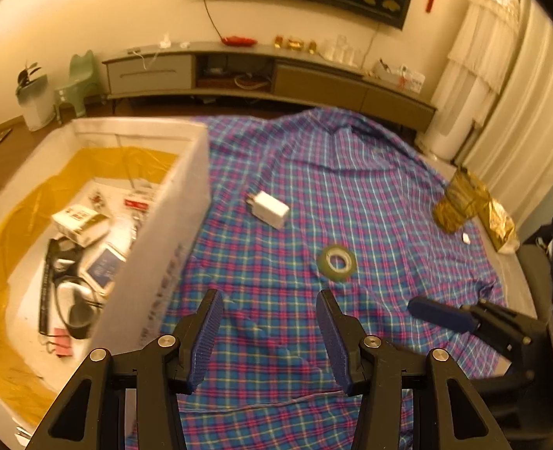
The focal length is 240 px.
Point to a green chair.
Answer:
[81, 79]

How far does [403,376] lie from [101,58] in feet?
7.132

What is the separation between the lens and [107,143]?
0.247m

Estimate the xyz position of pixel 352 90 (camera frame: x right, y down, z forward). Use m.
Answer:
(0.473, -0.821, 1.259)

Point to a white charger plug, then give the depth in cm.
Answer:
[268, 207], 29.6 cm

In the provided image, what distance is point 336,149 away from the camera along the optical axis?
0.436 m

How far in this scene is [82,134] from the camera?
236mm

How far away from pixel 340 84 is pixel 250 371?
148.0 centimetres

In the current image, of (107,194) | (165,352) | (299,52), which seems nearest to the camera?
(165,352)

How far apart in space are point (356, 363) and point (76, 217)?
32.2 centimetres

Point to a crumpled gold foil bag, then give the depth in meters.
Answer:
[469, 207], 0.316 meters

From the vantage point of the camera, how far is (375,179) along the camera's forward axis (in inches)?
15.98

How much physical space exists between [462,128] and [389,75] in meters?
0.678

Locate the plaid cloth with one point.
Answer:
[348, 192]

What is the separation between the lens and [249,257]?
277 mm

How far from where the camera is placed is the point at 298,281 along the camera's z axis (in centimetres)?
26.9

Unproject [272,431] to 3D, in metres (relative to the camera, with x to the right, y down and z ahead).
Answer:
(-0.002, 0.187, 0.159)

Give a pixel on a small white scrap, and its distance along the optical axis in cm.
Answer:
(466, 238), 36.9 cm

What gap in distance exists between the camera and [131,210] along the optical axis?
287 millimetres

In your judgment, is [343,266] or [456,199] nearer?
[343,266]

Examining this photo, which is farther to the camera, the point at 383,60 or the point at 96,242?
the point at 383,60

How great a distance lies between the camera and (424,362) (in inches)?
2.53

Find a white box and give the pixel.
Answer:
(177, 223)
